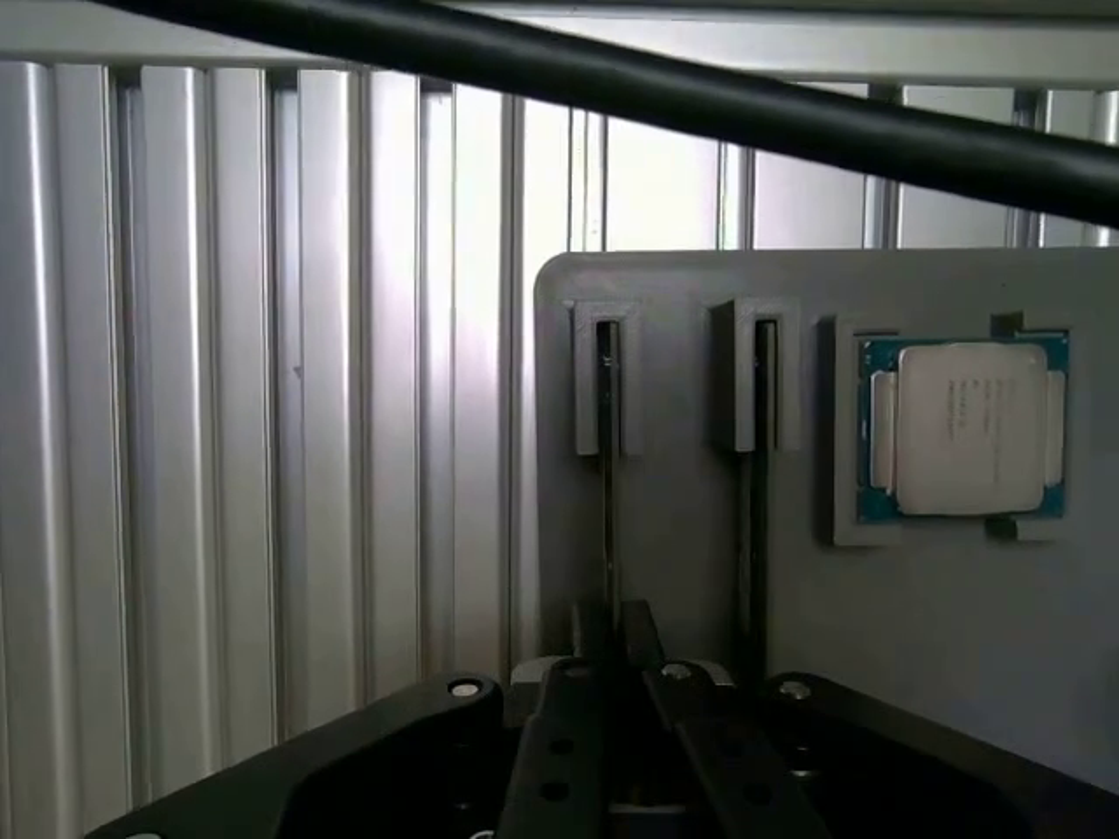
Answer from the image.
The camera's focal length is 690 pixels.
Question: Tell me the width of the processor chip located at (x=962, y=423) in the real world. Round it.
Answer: about 5 cm

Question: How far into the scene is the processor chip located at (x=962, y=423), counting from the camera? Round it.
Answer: about 17 cm

